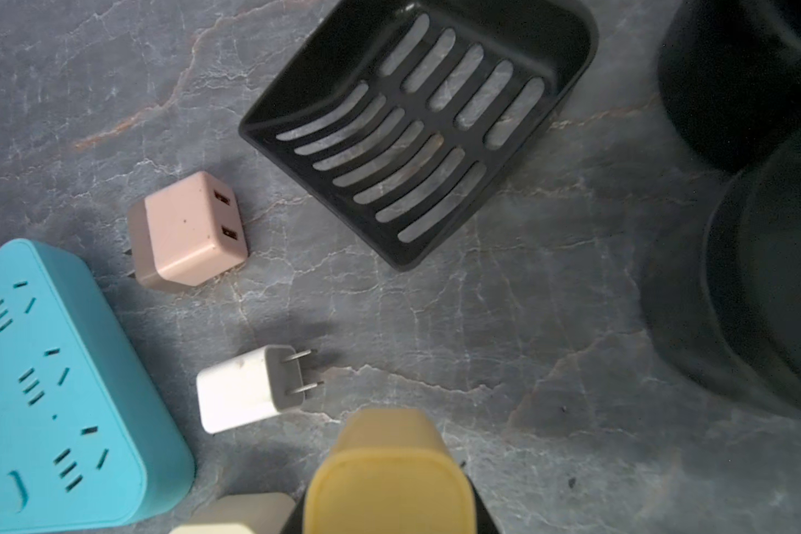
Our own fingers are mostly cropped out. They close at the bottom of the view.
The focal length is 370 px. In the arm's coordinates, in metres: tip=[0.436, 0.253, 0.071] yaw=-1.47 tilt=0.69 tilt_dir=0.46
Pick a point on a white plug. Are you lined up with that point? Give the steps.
White plug: at (251, 387)
Going straight down, the gripper lands at: (384, 502)
Offset right in the image ≈ -0.066 m
Offset up in the image ≈ 0.023 m
Image right, in the arm's axes = (cos(yaw), sin(yaw)) = (cos(-1.47), sin(-1.47)) = (0.101, -0.995)
Image up, in the arm's axes = (-sin(yaw), cos(yaw)) = (0.995, 0.101)
Move = offset right × image right + offset up × image up = -0.066 × (0.101, -0.995) + 0.023 × (0.995, 0.101) = (0.016, 0.068) m
Target = tip + move = (0.436, 0.253) + (0.016, 0.068) = (0.452, 0.321) m
Distance to move = √(0.016² + 0.068²) = 0.070 m
Lined up (within 0.02 m)? 0.070 ≥ 0.02, so no
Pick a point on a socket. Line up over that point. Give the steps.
Socket: at (43, 444)
Going straight down, the gripper lands at: (384, 502)
Offset right in the image ≈ -0.163 m
Offset up in the image ≈ -0.003 m
Image right, in the arm's axes = (cos(yaw), sin(yaw)) = (cos(-1.47), sin(-1.47)) = (0.101, -0.995)
Image up, in the arm's axes = (-sin(yaw), cos(yaw)) = (0.995, 0.101)
Move = offset right × image right + offset up × image up = -0.163 × (0.101, -0.995) + (-0.003) × (0.995, 0.101) = (-0.019, 0.162) m
Target = tip + move = (0.436, 0.253) + (-0.019, 0.162) = (0.417, 0.415) m
Distance to move = √((-0.019)² + 0.162²) = 0.163 m
Lined up before moving (within 0.02 m)? 0.163 ≥ 0.02, so no
